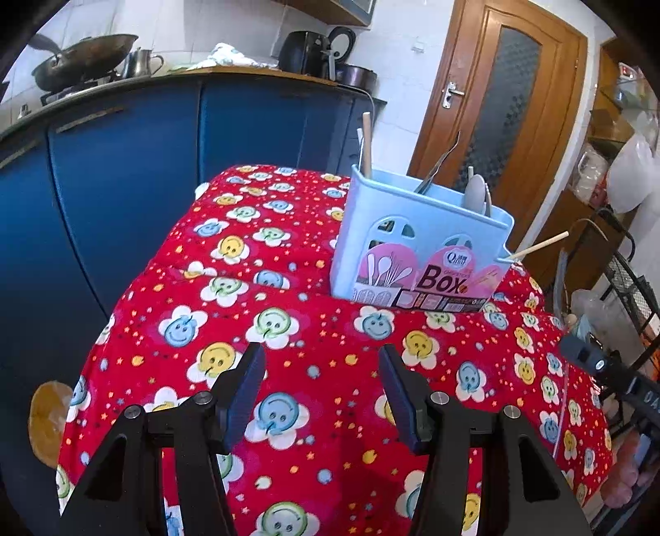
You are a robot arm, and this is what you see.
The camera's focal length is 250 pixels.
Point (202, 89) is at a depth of 43.0cm.
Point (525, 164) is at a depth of 101.3cm.
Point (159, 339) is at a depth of 16.2cm.
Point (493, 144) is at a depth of 106.8cm.
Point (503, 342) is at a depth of 22.0cm.
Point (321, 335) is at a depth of 19.8cm.
